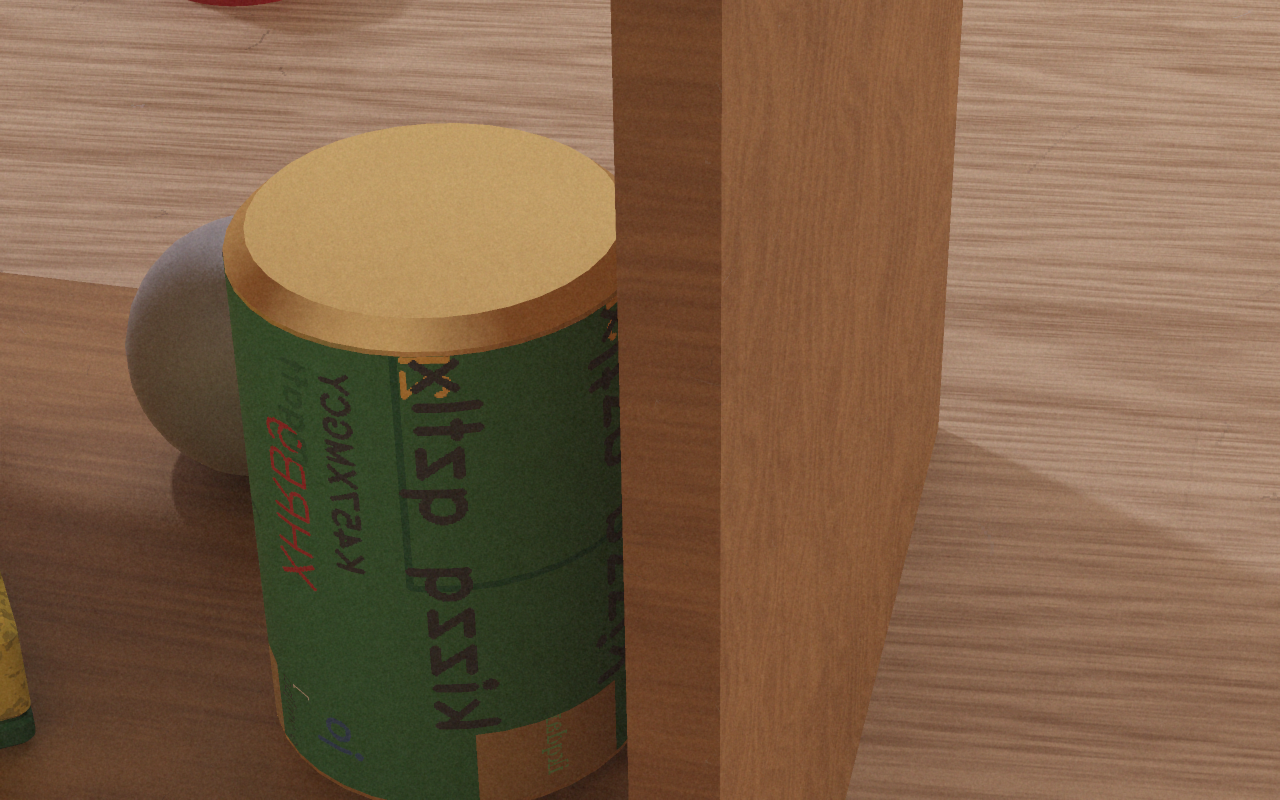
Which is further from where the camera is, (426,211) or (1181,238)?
(1181,238)

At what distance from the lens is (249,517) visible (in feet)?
1.933

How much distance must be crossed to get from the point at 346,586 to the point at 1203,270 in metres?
0.291

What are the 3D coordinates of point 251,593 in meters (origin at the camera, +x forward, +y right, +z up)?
(0.568, -0.080, -0.040)

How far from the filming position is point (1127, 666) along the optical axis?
0.564m

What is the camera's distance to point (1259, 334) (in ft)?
2.183

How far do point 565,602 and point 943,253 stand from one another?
151 mm

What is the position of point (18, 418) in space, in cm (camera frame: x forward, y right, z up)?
(62.1, -14.1, -0.4)

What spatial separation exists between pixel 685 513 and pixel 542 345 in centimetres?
11.2

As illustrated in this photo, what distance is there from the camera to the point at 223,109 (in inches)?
30.17

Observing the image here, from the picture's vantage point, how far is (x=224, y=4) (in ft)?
2.687

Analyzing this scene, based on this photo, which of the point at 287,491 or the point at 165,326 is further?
the point at 165,326

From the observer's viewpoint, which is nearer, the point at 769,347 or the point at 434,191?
the point at 769,347

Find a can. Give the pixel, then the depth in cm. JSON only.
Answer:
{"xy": [436, 458], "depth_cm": 46.2}

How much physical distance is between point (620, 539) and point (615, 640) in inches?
0.86

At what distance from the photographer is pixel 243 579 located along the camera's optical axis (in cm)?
57.2

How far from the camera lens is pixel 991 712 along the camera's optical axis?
553mm

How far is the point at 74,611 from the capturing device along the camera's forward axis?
1.850ft
